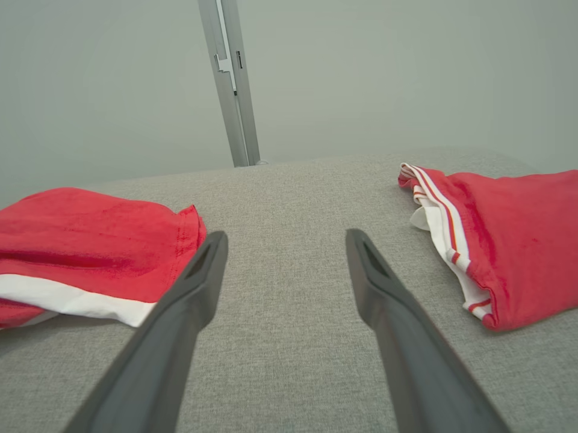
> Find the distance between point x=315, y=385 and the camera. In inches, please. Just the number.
7.0
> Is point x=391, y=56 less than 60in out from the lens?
Yes.
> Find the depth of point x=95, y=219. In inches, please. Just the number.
10.2
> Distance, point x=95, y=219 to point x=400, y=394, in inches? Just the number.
11.0
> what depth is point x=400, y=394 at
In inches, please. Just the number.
2.6
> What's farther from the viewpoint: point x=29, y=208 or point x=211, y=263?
point x=29, y=208
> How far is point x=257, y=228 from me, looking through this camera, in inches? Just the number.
11.8
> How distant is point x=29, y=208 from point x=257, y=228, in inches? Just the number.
8.2
